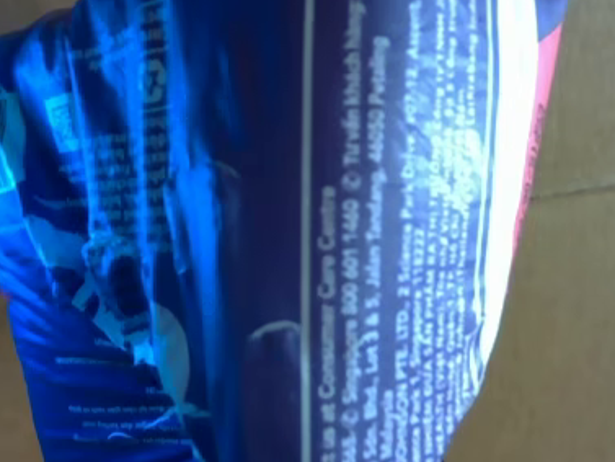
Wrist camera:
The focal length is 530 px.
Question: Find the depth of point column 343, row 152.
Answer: It's 6.0 centimetres away.

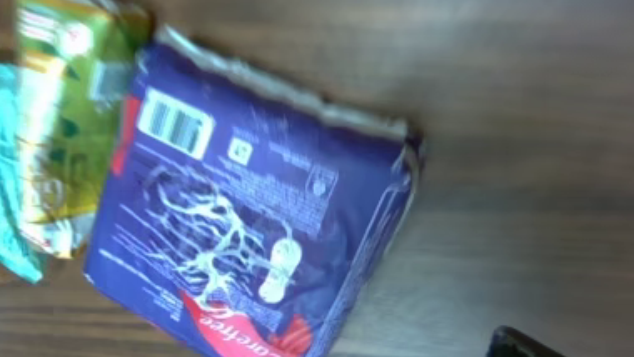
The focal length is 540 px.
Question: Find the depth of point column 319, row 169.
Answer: It's 20.9 centimetres away.

